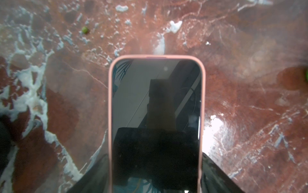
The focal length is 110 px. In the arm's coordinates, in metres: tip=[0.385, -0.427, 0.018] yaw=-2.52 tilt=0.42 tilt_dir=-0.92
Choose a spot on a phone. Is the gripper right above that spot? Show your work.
Phone: pixel (156, 100)
Going straight down, the gripper lands at: (154, 157)
Offset right in the image ≈ 0.002 m
Offset up in the image ≈ 0.048 m
Image right, in the arm's axes = (cos(yaw), sin(yaw)) = (cos(-2.52), sin(-2.52)) = (-0.813, -0.582)
Image up, in the arm's axes = (-sin(yaw), cos(yaw)) = (0.582, -0.813)
Move = offset right × image right + offset up × image up = 0.002 × (-0.813, -0.582) + 0.048 × (0.582, -0.813) = (0.026, -0.040) m
New position = tip + move = (0.385, -0.427) + (0.026, -0.040) = (0.411, -0.467) m
Length of the move = √(0.026² + (-0.040)²) = 0.048 m
Lined up (within 0.02 m)? 0.048 ≥ 0.02, so no
